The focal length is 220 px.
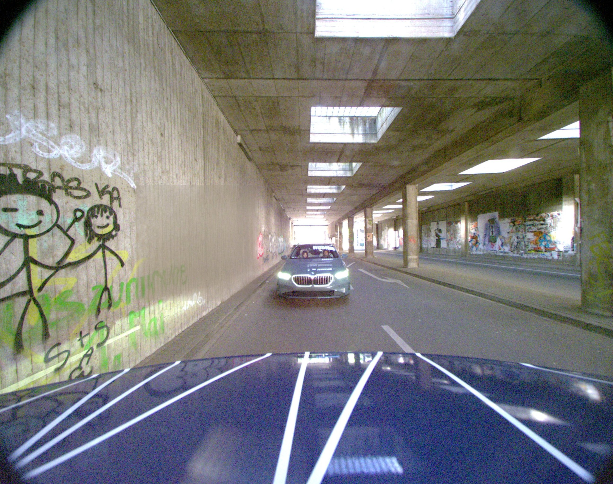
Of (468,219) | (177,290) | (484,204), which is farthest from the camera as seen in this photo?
(468,219)

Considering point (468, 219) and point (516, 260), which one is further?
point (468, 219)

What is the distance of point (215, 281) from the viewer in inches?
199

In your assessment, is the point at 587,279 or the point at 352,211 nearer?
the point at 587,279

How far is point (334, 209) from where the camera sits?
22139mm

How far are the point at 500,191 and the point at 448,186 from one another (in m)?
3.27

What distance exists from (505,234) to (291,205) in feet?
51.7

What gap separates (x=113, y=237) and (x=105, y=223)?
182 mm

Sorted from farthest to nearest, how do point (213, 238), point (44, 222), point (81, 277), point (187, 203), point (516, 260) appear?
point (516, 260)
point (213, 238)
point (187, 203)
point (81, 277)
point (44, 222)

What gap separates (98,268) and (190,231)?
1822 mm

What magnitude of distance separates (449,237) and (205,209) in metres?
21.8

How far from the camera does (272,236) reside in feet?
46.2

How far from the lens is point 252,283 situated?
846cm

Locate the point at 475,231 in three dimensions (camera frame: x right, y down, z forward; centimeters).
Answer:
(1321, -104, 1690)

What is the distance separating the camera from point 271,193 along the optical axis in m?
13.8

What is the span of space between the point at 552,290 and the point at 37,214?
10.9 meters

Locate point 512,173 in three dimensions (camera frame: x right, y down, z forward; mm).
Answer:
(10347, -3591, 10870)

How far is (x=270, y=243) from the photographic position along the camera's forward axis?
13.0 meters

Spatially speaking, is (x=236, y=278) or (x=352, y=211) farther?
(x=352, y=211)

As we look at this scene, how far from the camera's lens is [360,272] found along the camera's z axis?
11198 mm

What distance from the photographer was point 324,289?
5.24 meters

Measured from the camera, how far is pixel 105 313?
7.48 feet

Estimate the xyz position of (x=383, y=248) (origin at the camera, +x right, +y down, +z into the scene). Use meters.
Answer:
(13.11, 0.68, 37.02)
